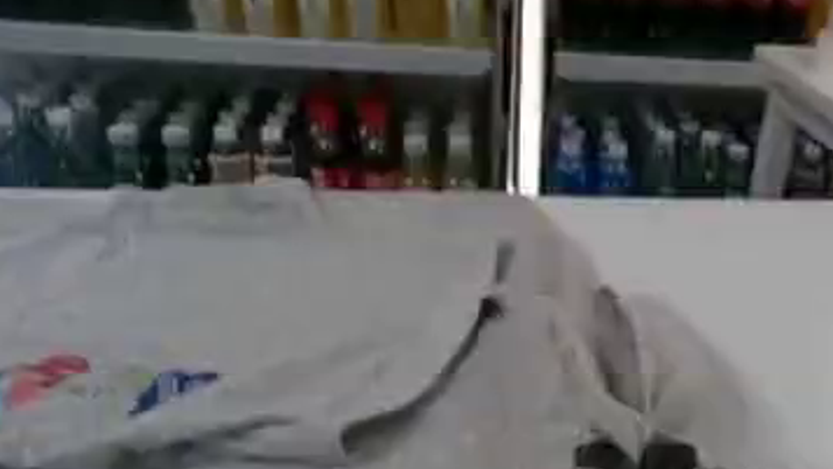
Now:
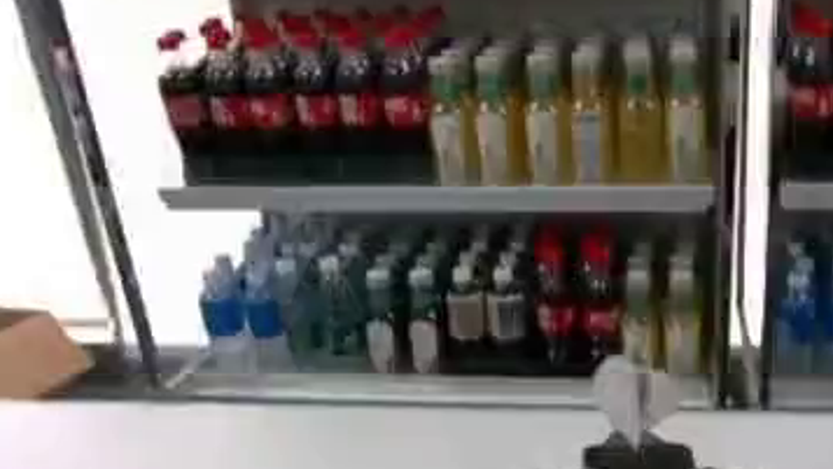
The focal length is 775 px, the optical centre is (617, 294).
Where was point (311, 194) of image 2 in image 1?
[33, 32]
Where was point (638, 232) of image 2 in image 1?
[414, 100]
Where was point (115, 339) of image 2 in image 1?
out of view
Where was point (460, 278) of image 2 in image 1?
[224, 138]
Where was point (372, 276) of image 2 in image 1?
[115, 132]
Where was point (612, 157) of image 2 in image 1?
[388, 14]
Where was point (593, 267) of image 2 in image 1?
[370, 130]
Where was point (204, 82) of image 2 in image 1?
out of view
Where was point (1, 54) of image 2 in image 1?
out of view
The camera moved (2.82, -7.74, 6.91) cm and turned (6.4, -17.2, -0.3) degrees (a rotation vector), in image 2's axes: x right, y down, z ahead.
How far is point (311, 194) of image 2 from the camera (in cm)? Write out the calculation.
Same point in image 1: (33, 32)
Lens distortion: too large to triangulate
Depth by eye: about 121.2 cm
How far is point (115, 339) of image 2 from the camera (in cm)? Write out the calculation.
Same point in image 1: out of view, so can't triangulate
Depth by eye: about 210.5 cm
